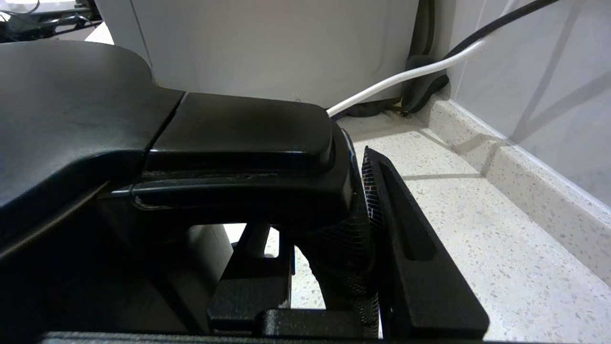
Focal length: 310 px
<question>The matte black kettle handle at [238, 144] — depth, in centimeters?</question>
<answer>7.1 centimetres</answer>
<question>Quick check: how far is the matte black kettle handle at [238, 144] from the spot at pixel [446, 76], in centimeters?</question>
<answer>39.3 centimetres</answer>
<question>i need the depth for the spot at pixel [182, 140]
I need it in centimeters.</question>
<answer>7.1 centimetres</answer>
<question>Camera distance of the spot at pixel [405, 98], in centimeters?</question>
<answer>42.1 centimetres</answer>
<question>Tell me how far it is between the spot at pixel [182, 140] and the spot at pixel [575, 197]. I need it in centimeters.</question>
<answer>31.8 centimetres</answer>
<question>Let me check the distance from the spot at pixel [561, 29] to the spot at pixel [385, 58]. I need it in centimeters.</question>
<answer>18.2 centimetres</answer>
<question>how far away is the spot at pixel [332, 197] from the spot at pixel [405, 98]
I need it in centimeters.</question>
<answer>38.7 centimetres</answer>
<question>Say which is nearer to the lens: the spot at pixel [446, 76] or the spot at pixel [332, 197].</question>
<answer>the spot at pixel [332, 197]</answer>
